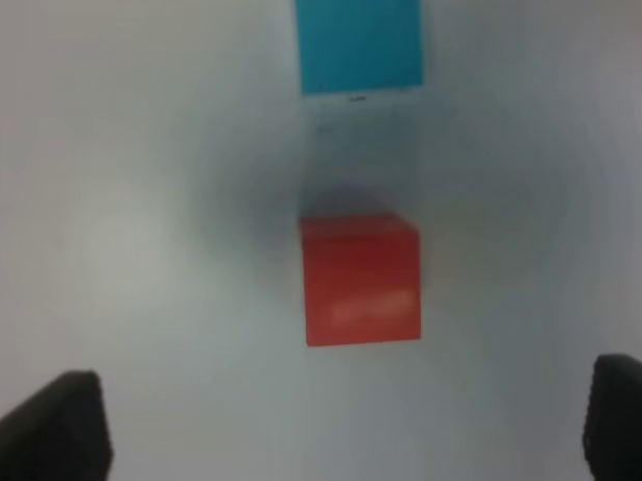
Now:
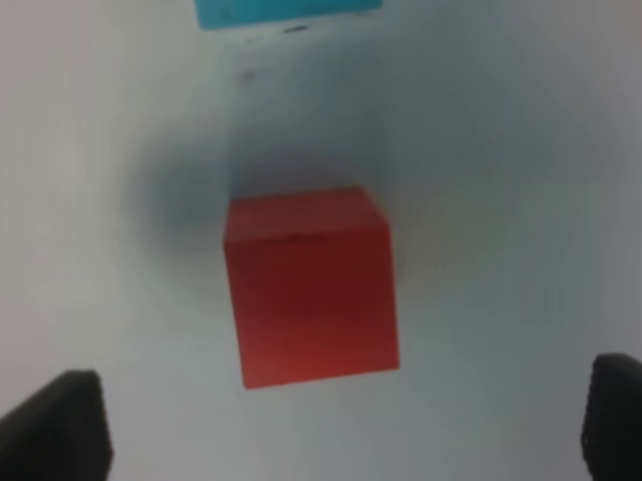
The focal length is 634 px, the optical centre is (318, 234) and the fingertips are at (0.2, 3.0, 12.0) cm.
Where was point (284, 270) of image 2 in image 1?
[344, 259]
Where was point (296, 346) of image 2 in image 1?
[347, 316]
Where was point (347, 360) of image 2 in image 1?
[383, 329]
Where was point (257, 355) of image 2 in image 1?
[318, 320]
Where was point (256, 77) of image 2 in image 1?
[328, 133]
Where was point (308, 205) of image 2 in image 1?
[358, 222]
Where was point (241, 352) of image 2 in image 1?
[307, 317]
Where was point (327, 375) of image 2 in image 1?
[368, 340]
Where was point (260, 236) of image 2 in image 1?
[329, 234]
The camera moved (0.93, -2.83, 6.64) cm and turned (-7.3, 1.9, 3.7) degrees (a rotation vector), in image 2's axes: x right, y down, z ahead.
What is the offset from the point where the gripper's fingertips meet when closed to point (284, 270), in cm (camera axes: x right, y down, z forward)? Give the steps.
Match in image 1: (344, 259)
Lens distortion: small
Corrected for the turn = (344, 259) rotated by (7.3, -1.9, -3.7) degrees = (322, 177)
Parallax in y = 177 − 270 = -93 px
Pixels from centre = 177 − 234 = -57 px
Depth = (focal length × move down − pixels from centre × move ahead) ÷ parallax = (634 × (-2.83) − (-57) × 6.64) ÷ (-93) = (-1794.22 − (-378.48)) ÷ (-93) = -1415.74 ÷ (-93) = 15.2 cm
Right of the camera = (x − centre x) × depth ÷ focal length = (284 − 318) × 15.2 ÷ 634 = -0.8 cm
Down from the camera = (y − centre y) × depth ÷ focal length = (270 − 234) × 15.2 ÷ 634 = 0.9 cm
Offset = (right, down, depth) − fingertips = (-0.8, 0.9, 15.2) − (0.2, 3.0, 12.0) = (-1.0, -2.1, 3.2) cm
Between the fingers? no
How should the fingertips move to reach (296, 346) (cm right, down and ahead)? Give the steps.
Match in image 1: (347, 316)
Lens distortion: small
Corrected for the turn = (347, 316) rotated by (7.3, -1.9, -3.7) degrees = (328, 233)
Parallax in y = 233 − 346 = -113 px
Pixels from centre = 233 − 234 = -1 px
Depth = (focal length × move down − pixels from centre × move ahead) ÷ parallax = (634 × (-2.83) − (-1) × 6.64) ÷ (-113) = (-1794.22 − (-6.64)) ÷ (-113) = -1787.58 ÷ (-113) = 15.8 cm
Right of the camera = (x − centre x) × depth ÷ focal length = (296 − 318) × 15.8 ÷ 634 = -0.5 cm
Down from the camera = (y − centre y) × depth ÷ focal length = (346 − 234) × 15.8 ÷ 634 = 2.8 cm
Offset = (right, down, depth) − fingertips = (-0.5, 2.8, 15.8) − (0.2, 3.0, 12.0) = (-0.7, -0.2, 3.8) cm
Between the fingers? no
